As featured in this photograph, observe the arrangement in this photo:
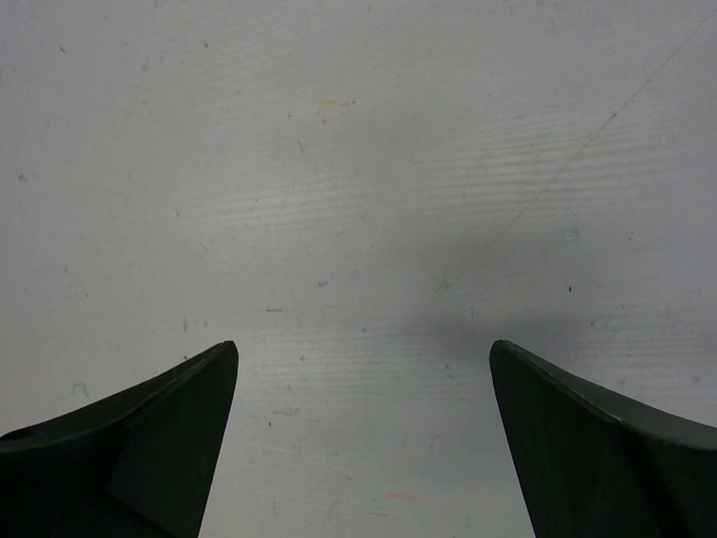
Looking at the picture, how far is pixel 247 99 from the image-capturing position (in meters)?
0.229

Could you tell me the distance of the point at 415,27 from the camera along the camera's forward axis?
0.196 meters

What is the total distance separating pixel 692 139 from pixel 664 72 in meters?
0.028

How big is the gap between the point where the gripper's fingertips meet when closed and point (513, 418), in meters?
0.054

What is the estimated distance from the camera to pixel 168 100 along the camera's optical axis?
24.5 centimetres

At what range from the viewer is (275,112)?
0.224 metres

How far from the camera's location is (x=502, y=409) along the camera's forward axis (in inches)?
5.40

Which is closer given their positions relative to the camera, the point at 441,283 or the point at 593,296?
the point at 593,296

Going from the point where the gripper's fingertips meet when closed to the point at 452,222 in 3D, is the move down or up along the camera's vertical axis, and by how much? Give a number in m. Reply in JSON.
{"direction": "up", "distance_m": 0.042}

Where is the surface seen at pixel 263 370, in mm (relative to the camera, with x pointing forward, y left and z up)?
(247, 58, -53)

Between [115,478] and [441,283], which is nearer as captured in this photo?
[115,478]

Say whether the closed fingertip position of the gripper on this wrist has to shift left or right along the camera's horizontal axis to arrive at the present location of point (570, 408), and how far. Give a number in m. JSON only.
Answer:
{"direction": "right", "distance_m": 0.044}

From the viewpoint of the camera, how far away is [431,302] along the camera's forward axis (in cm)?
21.0

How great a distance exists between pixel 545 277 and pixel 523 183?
4.2cm

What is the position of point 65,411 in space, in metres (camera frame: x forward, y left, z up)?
(0.307, 0.213, -0.096)

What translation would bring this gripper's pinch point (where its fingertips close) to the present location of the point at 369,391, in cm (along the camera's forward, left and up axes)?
(7.7, -0.2, -4.2)

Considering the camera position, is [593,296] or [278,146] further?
[278,146]

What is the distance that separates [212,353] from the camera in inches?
5.00

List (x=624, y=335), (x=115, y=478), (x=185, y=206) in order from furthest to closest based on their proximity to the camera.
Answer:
(x=185, y=206) → (x=624, y=335) → (x=115, y=478)

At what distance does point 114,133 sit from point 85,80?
0.039 m

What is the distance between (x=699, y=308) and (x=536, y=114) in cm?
10.2

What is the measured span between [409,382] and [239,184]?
0.450 ft

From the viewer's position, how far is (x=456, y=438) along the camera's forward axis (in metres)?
0.214

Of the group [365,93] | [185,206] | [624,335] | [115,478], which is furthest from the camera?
[185,206]

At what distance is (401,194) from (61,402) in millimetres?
283

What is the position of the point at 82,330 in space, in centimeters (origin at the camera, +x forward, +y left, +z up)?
(29.1, 19.0, -3.6)

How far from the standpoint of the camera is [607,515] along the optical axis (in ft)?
0.256
